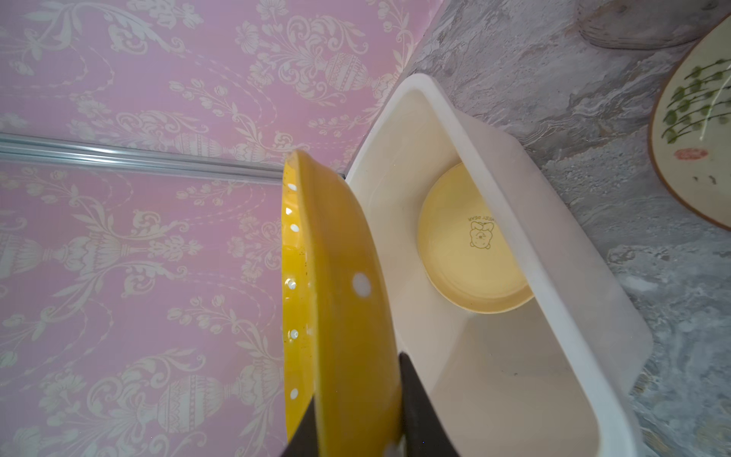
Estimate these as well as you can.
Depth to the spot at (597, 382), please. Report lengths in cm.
I'd say 13 centimetres.
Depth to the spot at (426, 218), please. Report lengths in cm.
I'd say 43 centimetres.
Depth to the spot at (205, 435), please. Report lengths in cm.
I'd say 45 centimetres.
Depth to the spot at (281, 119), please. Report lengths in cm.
I'd say 62 centimetres.
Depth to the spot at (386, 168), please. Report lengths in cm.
I'd say 38 centimetres.
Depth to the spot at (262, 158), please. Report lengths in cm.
I'd say 71 centimetres.
